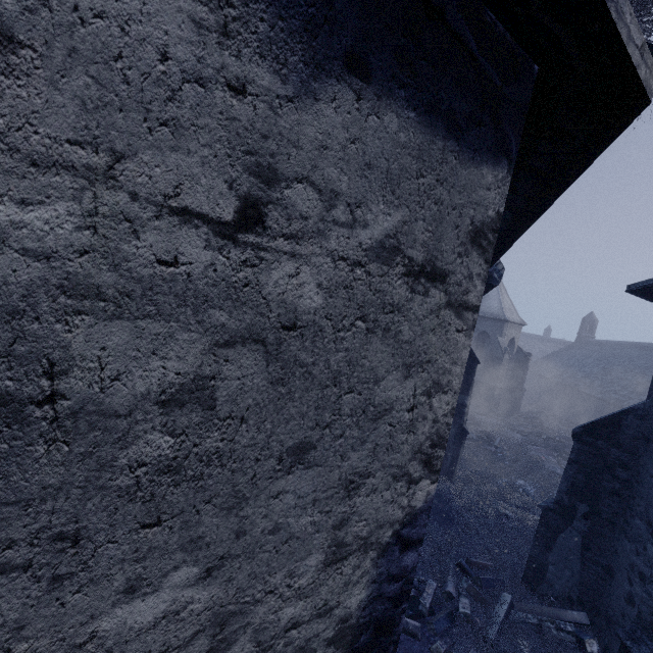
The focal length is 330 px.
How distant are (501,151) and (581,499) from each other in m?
7.90

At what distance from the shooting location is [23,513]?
1135 mm

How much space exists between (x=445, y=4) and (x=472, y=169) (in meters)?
0.83

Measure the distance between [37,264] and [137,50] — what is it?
78cm

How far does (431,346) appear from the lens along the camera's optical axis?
2.06 metres

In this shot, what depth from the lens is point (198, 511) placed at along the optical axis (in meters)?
1.46

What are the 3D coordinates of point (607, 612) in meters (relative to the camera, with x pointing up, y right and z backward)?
(-5.46, 5.36, -6.23)

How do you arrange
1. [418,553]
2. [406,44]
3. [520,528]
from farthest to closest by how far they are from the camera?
1. [520,528]
2. [418,553]
3. [406,44]

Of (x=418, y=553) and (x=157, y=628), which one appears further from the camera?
(x=418, y=553)

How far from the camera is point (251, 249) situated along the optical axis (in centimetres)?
139

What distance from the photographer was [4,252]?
3.30 ft

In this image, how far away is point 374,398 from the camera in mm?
1891

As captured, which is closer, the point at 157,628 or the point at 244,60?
the point at 244,60

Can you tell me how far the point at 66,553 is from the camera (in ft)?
4.00

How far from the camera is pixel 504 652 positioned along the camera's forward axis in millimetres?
5746

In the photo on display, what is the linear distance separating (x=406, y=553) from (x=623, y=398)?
33.8 metres

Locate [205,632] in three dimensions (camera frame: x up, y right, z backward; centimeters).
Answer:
(-147, -58, -157)

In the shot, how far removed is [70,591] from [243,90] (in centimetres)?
204

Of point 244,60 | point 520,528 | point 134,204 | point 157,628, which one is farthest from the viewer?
point 520,528

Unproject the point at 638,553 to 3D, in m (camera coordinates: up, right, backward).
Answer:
(-4.05, 5.56, -5.83)

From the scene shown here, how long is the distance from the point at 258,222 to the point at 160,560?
1.51m

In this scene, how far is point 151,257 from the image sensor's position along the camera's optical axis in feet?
3.97

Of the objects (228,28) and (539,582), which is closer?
(228,28)
